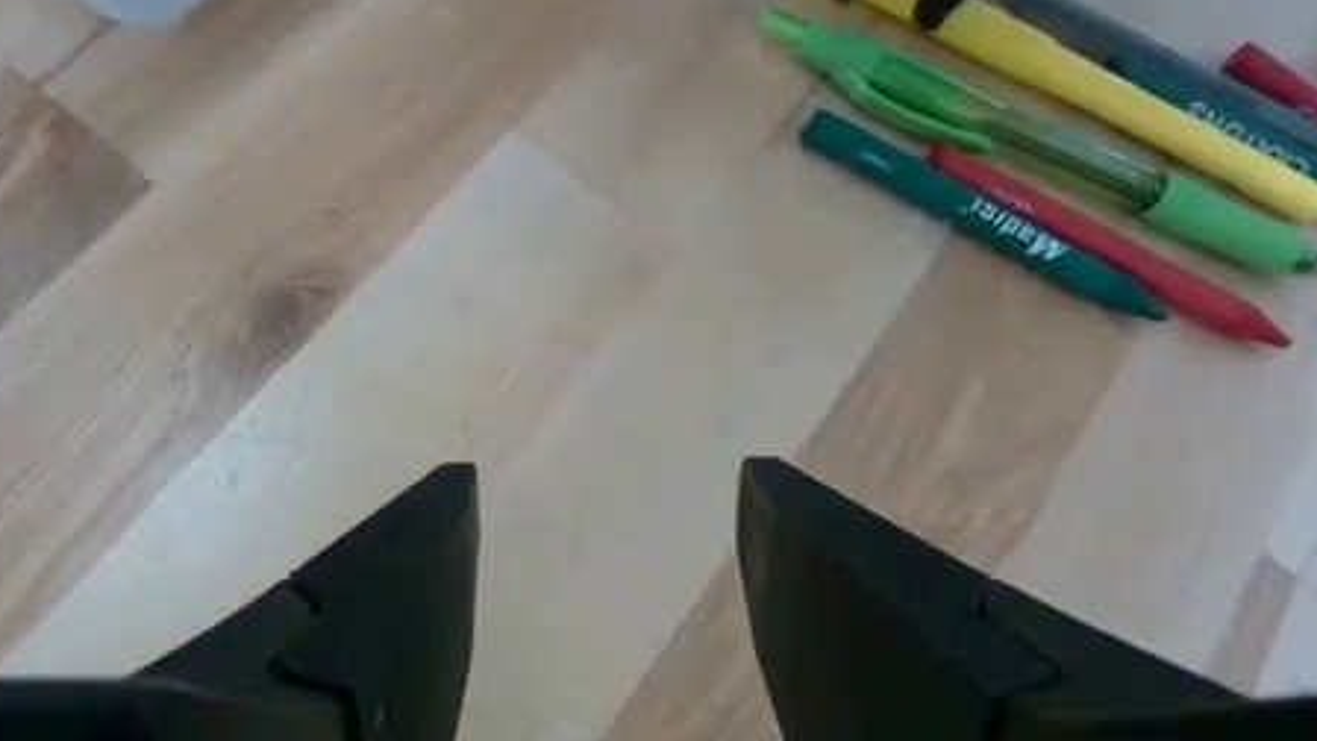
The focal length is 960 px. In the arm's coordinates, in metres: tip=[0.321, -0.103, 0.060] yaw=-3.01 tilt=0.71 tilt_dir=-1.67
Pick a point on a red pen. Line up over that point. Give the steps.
Red pen: at (1189, 292)
Where the gripper would land: (509, 570)
Gap right in the image: about 0.150 m
Gap up in the image: about 0.062 m
Image right, in the arm's axes = (cos(yaw), sin(yaw)) = (cos(-3.01), sin(-3.01)) = (-0.991, -0.131)
Image up, in the arm's axes = (-sin(yaw), cos(yaw)) = (0.131, -0.991)
Move = gap right * image right + gap up * image up = 0.150 * (-0.991, -0.131) + 0.062 * (0.131, -0.991) = (-0.141, -0.081) m
Target = tip + move = (0.321, -0.103) + (-0.141, -0.081) = (0.180, -0.184) m
Distance to move = sqrt((-0.141)^2 + (-0.081)^2) = 0.163 m
Lined up before moving (within 0.02 m)? 0.163 >= 0.02, so no
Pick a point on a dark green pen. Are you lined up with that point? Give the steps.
Dark green pen: at (836, 136)
Where the gripper would land: (509, 570)
Gap right in the image: about 0.070 m
Gap up in the image: about 0.093 m
Image right, in the arm's axes = (cos(yaw), sin(yaw)) = (cos(-3.01), sin(-3.01)) = (-0.991, -0.131)
Image up, in the arm's axes = (-sin(yaw), cos(yaw)) = (0.131, -0.991)
Move = gap right * image right + gap up * image up = 0.070 * (-0.991, -0.131) + 0.093 * (0.131, -0.991) = (-0.057, -0.101) m
Target = tip + move = (0.321, -0.103) + (-0.057, -0.101) = (0.264, -0.204) m
Distance to move = sqrt((-0.057)^2 + (-0.101)^2) = 0.116 m
Lined up (within 0.02 m)? 0.116 >= 0.02, so no
